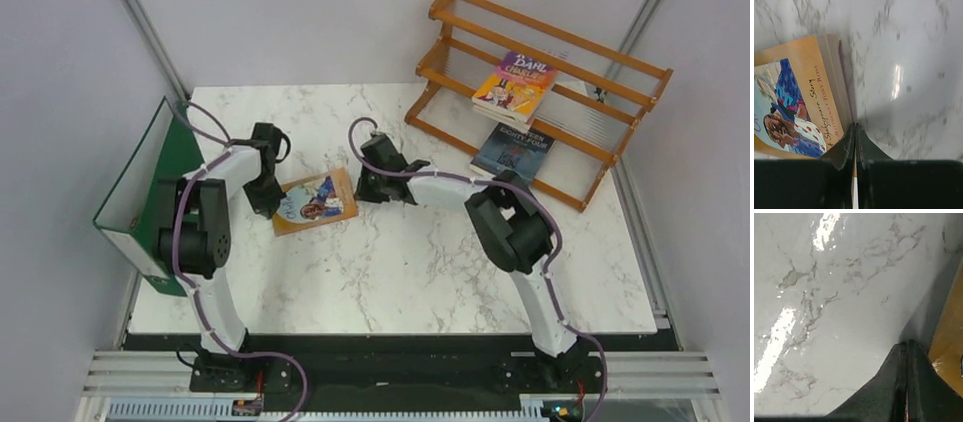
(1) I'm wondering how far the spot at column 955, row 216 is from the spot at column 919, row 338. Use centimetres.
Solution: Roughly 5.2 cm.
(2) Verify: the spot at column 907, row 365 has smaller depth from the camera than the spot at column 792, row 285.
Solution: yes
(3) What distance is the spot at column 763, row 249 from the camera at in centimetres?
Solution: Approximately 14.0 cm.
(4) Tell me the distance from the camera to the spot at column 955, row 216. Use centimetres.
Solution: The spot at column 955, row 216 sits about 11.4 cm away.
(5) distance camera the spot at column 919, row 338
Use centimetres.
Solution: I'd estimate 14.6 cm.
